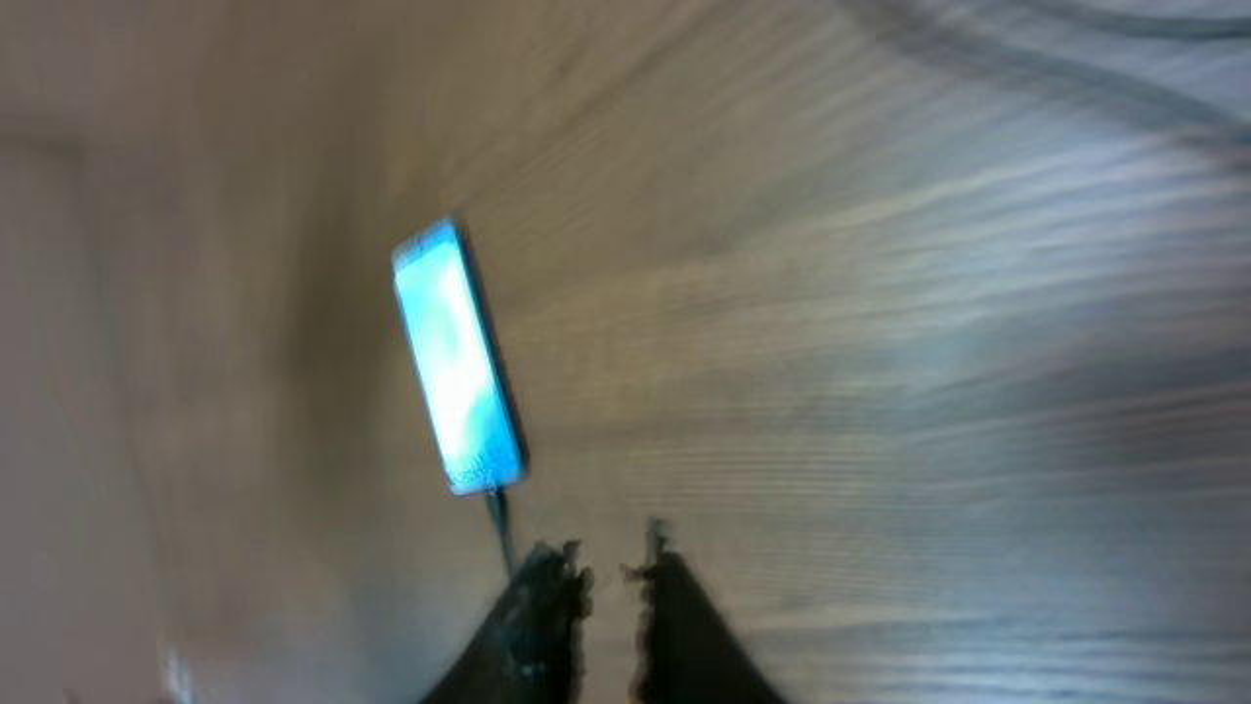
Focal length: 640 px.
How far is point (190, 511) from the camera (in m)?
0.733
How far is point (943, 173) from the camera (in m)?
0.234
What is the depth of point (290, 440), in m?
0.563
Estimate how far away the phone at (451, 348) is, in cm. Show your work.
Physical size ≈ 17.2 cm
Opposite edges: (420, 235), (491, 489)
Apparent size = √((491 - 420)² + (489 - 235)²) = 264 px
Depth = focal length × physical size / apparent size = 640 × 17.2 / 264 = 41.7 cm
